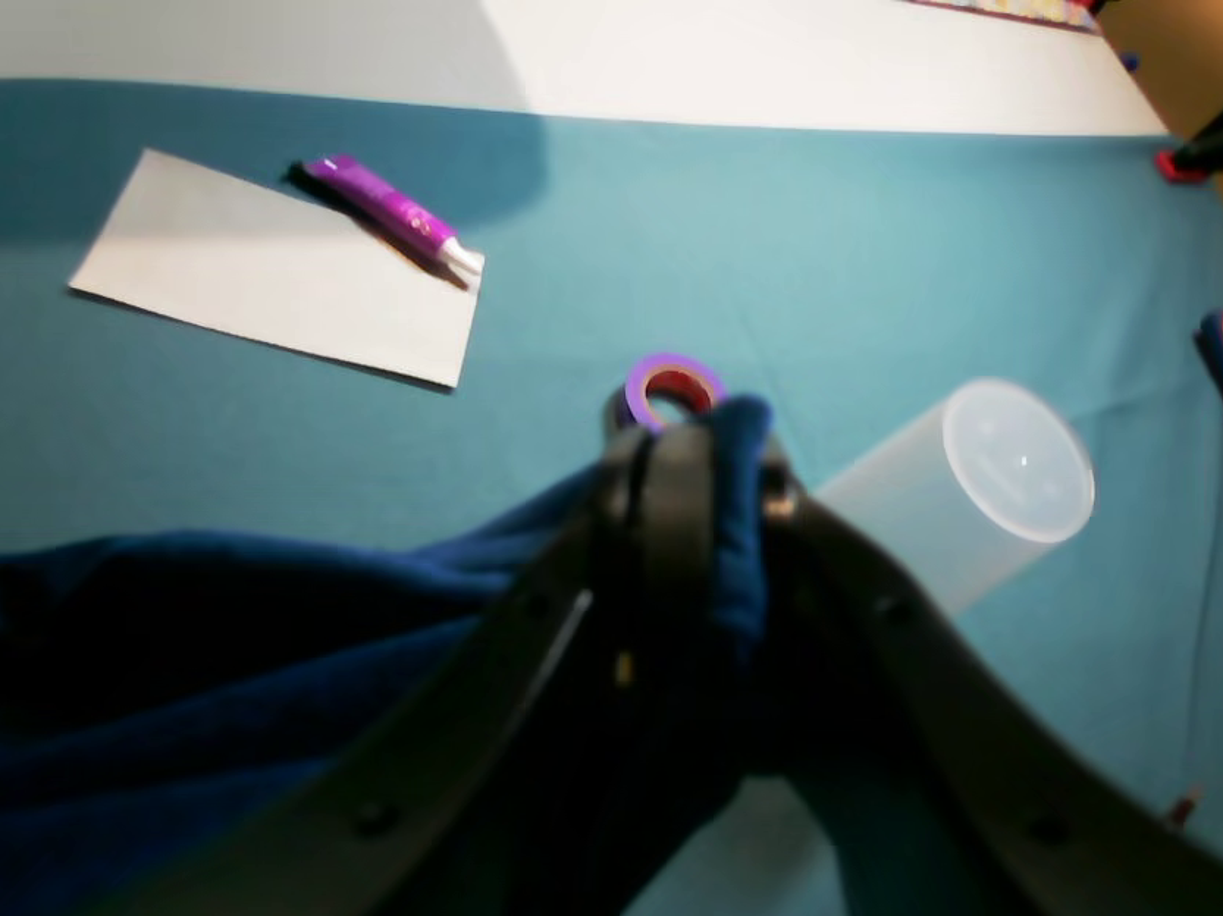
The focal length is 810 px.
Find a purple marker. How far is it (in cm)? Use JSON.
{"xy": [338, 171], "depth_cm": 34.1}
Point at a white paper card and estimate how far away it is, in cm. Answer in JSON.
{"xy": [220, 254], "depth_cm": 31.3}
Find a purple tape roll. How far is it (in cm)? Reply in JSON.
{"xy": [671, 376], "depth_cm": 36.6}
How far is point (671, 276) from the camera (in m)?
0.404
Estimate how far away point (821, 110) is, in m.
0.515
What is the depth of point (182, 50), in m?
0.345
